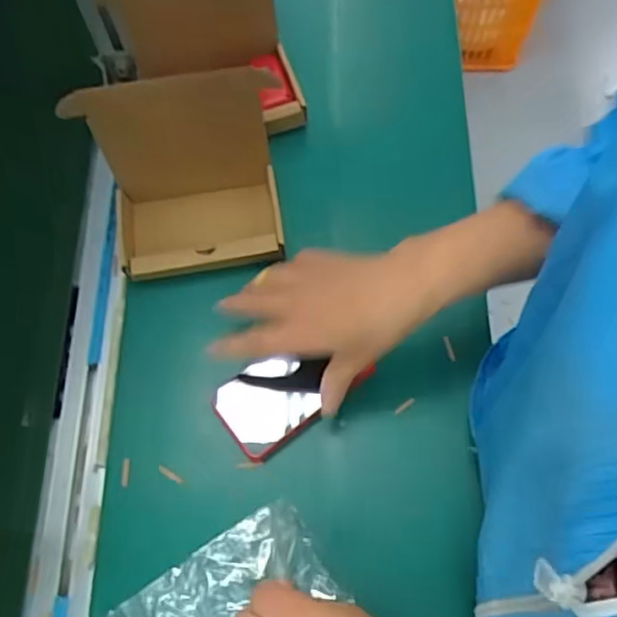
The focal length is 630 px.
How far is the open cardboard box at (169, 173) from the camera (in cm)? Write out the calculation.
Endpoints: (55, 114), (262, 114)
Real size ≈ 16.7 cm
Apparent size = 262 − 55 = 207 px
Distance = focal length × real size ÷ apparent size = 630 × 16.7 ÷ 207 = 50.8 cm
